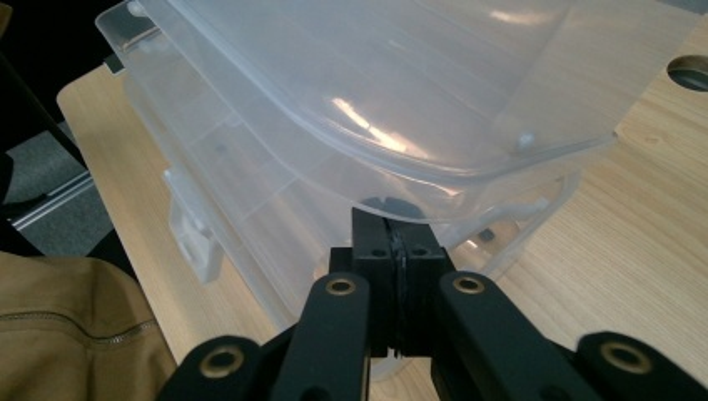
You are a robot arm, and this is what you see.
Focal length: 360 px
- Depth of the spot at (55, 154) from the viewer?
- 135.9 cm.
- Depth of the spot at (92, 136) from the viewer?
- 43.1 cm.
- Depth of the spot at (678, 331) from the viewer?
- 23.5 cm.
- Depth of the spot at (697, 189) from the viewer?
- 28.0 cm.
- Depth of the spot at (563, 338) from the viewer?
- 24.3 cm.
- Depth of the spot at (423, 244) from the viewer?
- 8.7 cm.
